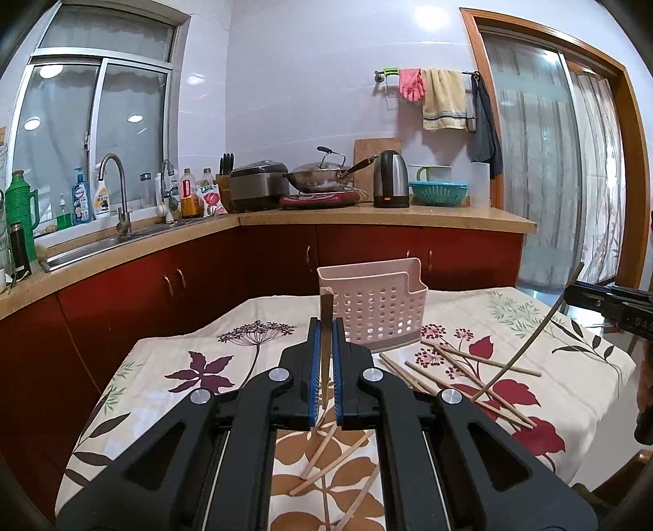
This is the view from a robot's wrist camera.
how far away is the point at column 523, row 278 from the camera in this shot
Round it. Answer in a sentence. -> It's 1.32 metres away.
What's the range from the camera to the point at column 367, row 308? Round it. Tell me briefly. -> 0.39 metres from the camera.
Is the point at column 474, row 386 less than 0.2 metres away from where the picture was taken? -> No.
From this vantage point, how far off is the point at column 175, row 236? Round it. Answer in a sentence. -> I'd estimate 0.70 metres.
Compute the norm of the vector from the point at column 280, row 291 to the point at column 367, row 308. Round it. Tell me briefly. -> 0.70 metres
Depth-wise, which is further back, the point at column 221, row 281 or the point at column 424, row 322? Answer in a sentence. -> The point at column 221, row 281 is further away.
